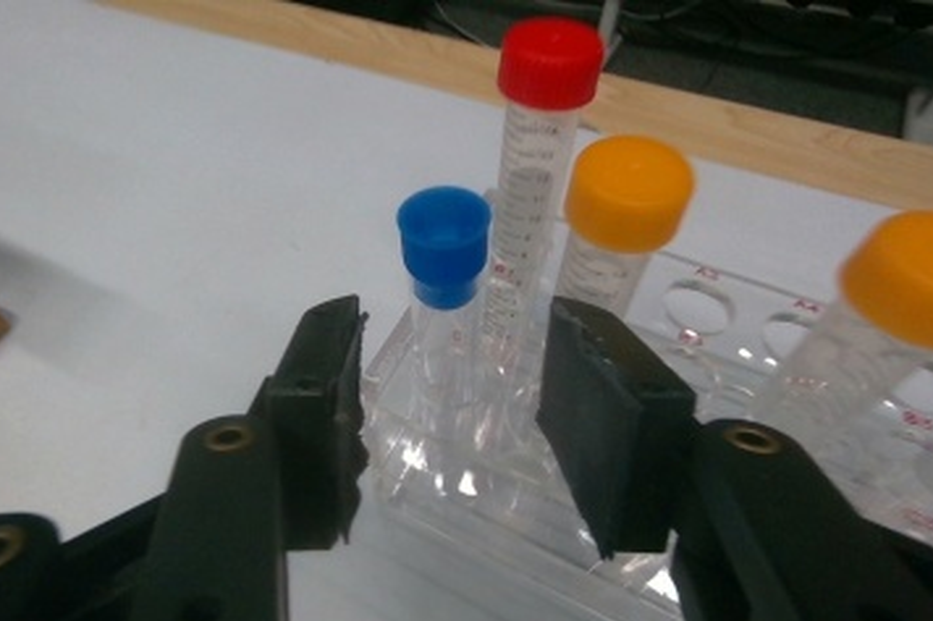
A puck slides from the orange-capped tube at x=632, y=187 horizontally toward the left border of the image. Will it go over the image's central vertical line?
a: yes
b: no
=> a
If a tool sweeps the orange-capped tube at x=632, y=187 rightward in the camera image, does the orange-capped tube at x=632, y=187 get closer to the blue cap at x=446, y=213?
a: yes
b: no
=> b
